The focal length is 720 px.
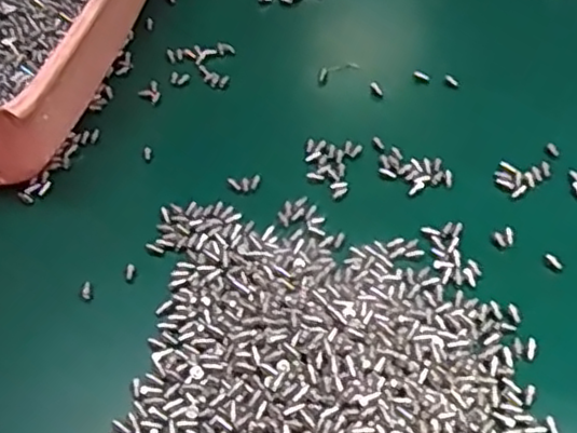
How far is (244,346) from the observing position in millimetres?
335

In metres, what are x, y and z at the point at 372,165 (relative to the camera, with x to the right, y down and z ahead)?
(0.049, -0.029, 0.425)

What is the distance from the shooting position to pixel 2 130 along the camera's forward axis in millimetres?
374

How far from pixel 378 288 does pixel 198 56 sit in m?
0.225

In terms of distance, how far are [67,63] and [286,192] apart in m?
0.141

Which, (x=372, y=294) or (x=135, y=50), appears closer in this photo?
(x=372, y=294)

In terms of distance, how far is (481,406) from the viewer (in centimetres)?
31.7

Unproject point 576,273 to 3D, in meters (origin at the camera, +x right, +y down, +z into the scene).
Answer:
(0.147, 0.030, 0.372)

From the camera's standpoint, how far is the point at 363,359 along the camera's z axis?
0.324m

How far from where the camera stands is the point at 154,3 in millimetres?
538

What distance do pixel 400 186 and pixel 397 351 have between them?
0.381 feet

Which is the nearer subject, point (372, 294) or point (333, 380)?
point (333, 380)

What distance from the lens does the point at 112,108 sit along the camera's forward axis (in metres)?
0.475

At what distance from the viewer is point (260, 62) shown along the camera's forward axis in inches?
19.47

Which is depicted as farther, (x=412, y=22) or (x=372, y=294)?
(x=412, y=22)

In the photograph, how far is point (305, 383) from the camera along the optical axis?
31.6 centimetres

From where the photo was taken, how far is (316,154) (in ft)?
1.408

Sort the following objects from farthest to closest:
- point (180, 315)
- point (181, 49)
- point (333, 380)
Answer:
point (181, 49)
point (180, 315)
point (333, 380)

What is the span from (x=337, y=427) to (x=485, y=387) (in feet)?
0.240

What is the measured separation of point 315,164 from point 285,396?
0.156 metres

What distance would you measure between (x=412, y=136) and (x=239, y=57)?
139 millimetres

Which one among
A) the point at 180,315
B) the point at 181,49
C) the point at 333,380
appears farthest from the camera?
the point at 181,49

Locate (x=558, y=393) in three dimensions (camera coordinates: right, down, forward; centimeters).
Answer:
(12.2, 8.1, 32.7)
